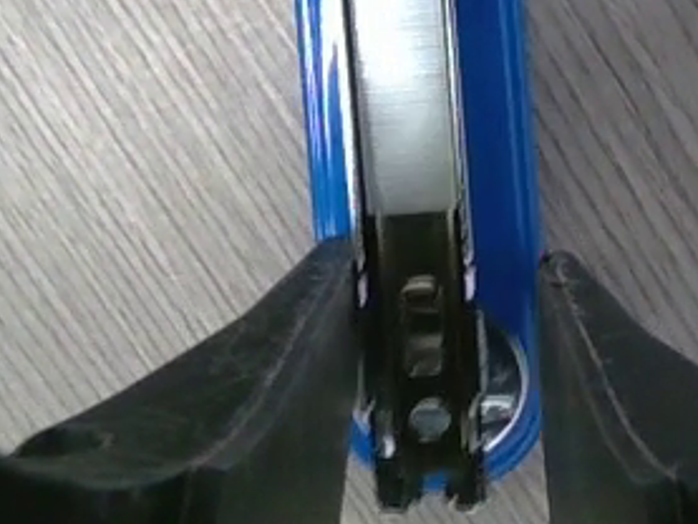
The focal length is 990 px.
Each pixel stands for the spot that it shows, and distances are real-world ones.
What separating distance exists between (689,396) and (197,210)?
3.92 inches

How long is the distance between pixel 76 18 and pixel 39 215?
0.110 ft

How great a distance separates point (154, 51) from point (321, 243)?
0.138 ft

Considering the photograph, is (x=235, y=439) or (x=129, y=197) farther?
(x=129, y=197)

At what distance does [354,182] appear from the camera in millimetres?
135

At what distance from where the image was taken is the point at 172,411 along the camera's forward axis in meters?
0.09

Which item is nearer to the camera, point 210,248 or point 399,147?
point 399,147

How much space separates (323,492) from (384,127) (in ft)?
0.16

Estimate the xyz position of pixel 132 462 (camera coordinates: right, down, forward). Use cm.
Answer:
(-1.5, 1.4, 7.3)

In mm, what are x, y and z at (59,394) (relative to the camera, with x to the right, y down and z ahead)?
(-49, 22, 180)

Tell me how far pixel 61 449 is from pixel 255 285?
0.09 meters

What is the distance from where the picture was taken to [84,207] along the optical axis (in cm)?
17.0

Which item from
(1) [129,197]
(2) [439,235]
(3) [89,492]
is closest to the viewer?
(3) [89,492]

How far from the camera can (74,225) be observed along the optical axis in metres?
0.17

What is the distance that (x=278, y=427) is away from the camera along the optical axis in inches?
3.28

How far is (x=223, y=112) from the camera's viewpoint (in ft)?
0.53

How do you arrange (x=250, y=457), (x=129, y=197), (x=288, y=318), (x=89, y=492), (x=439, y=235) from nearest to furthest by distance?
(x=89, y=492) < (x=250, y=457) < (x=288, y=318) < (x=439, y=235) < (x=129, y=197)

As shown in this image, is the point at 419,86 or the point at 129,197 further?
the point at 129,197

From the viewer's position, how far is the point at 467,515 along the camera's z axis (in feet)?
0.58

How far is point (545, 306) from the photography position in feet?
0.39

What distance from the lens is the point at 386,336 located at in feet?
0.46

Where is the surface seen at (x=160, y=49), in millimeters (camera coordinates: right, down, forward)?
(-30, -34, 160)
